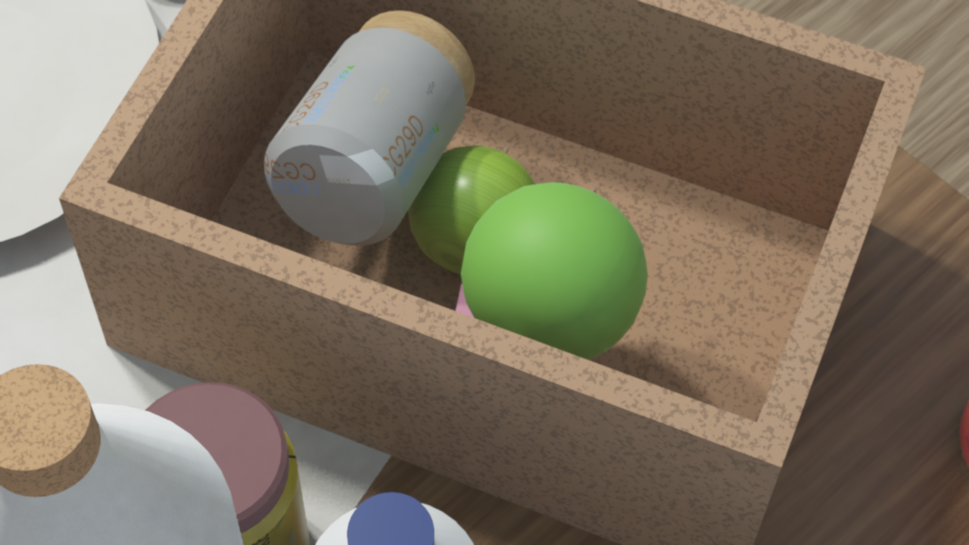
The distance between the lens and the jar at (371, 129) is 75.3cm.
The distance between the lens and pixel (898, 236) is 86.3cm.
The distance between the lens and pixel (286, 42) is 87.1cm.
The distance between the lens and pixel (601, 188) is 87.0cm.
The distance between the lens and pixel (568, 370) is 68.6cm.
